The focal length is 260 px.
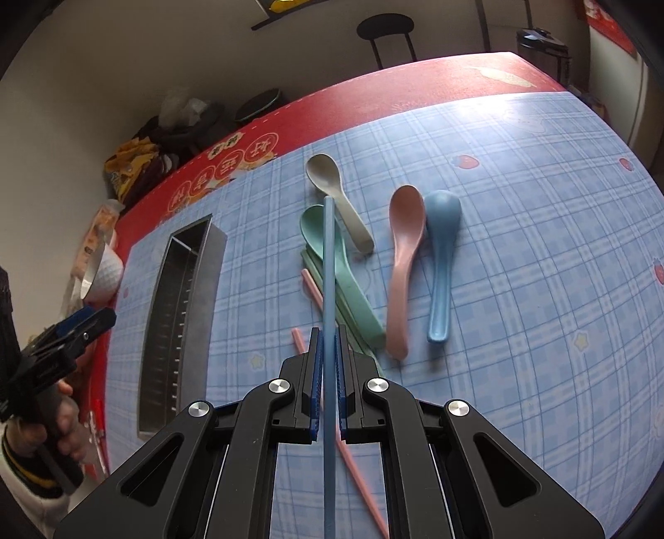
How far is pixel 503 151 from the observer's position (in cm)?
21.2

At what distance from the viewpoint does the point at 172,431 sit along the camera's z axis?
5.3 centimetres

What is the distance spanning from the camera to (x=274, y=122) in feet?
1.407

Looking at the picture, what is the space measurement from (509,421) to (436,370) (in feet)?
0.238

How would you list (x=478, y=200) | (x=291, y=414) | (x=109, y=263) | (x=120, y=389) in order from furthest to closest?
1. (x=109, y=263)
2. (x=120, y=389)
3. (x=478, y=200)
4. (x=291, y=414)

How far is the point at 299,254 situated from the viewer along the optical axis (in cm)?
25.9

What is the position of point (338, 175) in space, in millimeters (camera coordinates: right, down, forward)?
(13, -111, 270)

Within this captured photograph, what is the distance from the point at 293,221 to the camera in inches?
11.15

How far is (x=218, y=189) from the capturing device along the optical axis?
395 mm

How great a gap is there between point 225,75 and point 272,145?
0.906m

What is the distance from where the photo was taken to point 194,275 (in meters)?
0.253

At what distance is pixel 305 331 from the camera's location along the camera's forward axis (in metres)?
0.220

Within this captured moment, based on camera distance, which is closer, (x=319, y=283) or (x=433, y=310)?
(x=433, y=310)

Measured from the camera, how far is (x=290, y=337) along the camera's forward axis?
0.223 m

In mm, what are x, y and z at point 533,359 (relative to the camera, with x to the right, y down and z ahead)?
(150, 61, 135)

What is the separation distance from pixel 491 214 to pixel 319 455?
25.2 cm

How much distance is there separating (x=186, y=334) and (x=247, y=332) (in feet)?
0.210

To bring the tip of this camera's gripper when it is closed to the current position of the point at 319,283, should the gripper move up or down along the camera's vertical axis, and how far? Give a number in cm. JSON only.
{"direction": "up", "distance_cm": 2.9}

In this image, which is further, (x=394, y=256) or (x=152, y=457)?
(x=394, y=256)

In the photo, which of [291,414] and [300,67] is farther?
[300,67]

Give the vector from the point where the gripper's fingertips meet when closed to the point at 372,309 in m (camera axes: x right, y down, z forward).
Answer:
(0.036, -0.009, 0.075)

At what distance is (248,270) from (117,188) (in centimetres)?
91.4

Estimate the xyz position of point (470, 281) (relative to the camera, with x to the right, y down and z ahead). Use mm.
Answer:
(113, 5, 180)

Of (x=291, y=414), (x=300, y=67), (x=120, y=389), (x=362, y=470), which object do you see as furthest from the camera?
(x=300, y=67)

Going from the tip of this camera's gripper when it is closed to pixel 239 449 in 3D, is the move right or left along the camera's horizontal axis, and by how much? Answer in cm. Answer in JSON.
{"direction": "left", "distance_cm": 2.3}

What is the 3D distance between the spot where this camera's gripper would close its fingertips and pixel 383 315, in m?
0.082

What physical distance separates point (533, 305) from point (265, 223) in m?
0.290
